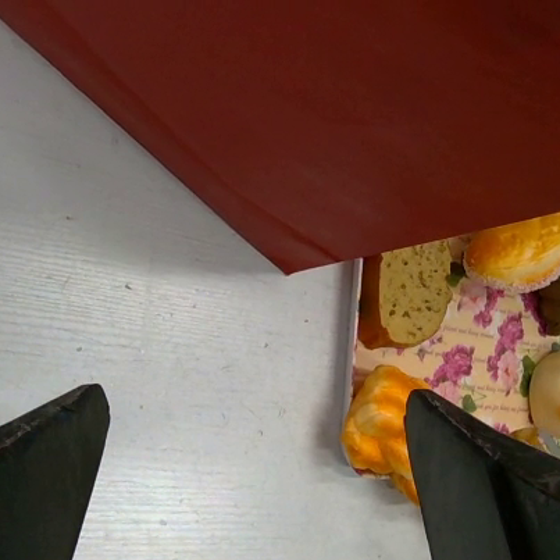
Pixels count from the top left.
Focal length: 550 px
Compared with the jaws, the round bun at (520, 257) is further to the right in the image.
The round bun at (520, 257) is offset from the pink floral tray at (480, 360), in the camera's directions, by 1 cm right, 8 cm up and 5 cm back.
